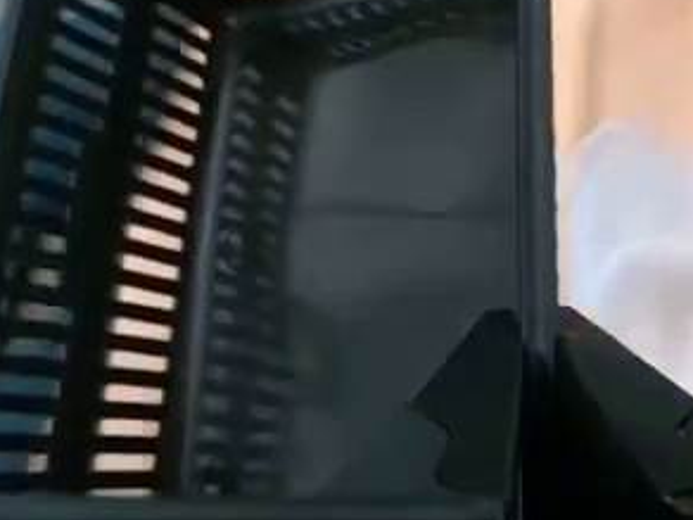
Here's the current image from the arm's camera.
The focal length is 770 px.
Depth-wise, which is further back, the point at (670, 210) or the point at (221, 46)?
A: the point at (670, 210) B: the point at (221, 46)
-> A: the point at (670, 210)
Determine the additional camera distance of the point at (561, 20) over the point at (599, 454).
A: 30.4 cm B: 14.0 cm
-> A: 30.4 cm
How far from the point at (561, 20) is the point at (599, 454)?
A: 34.6 cm B: 67.2 cm
-> A: 34.6 cm
For this image, determine the depth of the point at (281, 390).
A: 6.0 cm B: 29.8 cm C: 17.5 cm D: 10.2 cm
-> C: 17.5 cm
What's the depth to the point at (658, 233)?
A: 51.7 cm B: 83.7 cm C: 31.9 cm D: 19.7 cm
-> C: 31.9 cm
How far is the point at (129, 409) from where the picture was taken?
A: 9.3 cm B: 17.7 cm
-> B: 17.7 cm
I'm wondering how far the point at (281, 390) is from the point at (221, 46).
A: 13.4 cm B: 8.7 cm
-> B: 8.7 cm
what is distance between the point at (670, 210) and the point at (129, 409)
A: 24.4 cm B: 13.3 cm C: 44.7 cm
-> A: 24.4 cm
